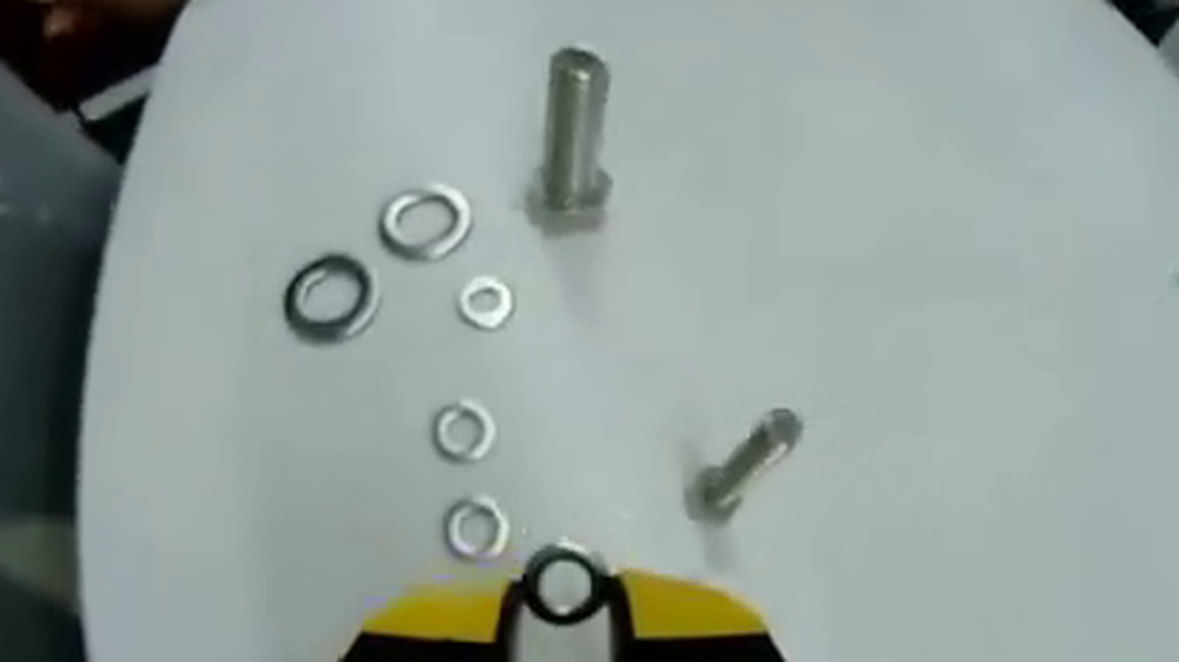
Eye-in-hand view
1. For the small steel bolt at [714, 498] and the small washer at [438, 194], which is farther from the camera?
small washer
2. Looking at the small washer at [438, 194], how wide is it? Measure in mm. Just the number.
35
